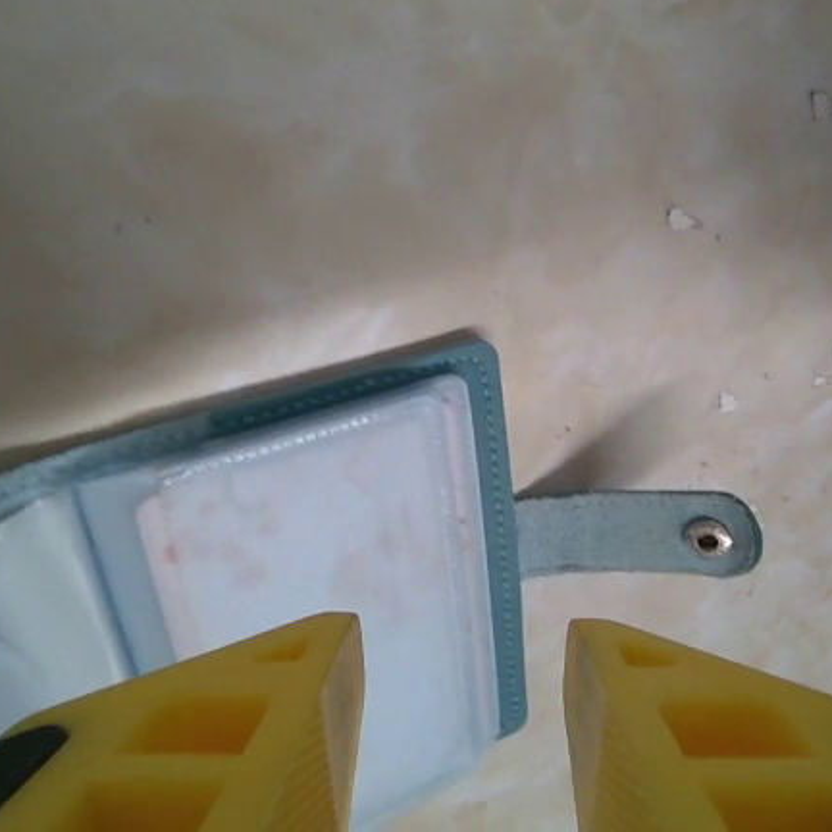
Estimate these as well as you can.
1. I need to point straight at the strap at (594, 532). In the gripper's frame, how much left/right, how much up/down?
Go 3.0 cm to the right and 3.8 cm down.
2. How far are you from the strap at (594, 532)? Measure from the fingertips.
About 8.8 cm from the strap at (594, 532).
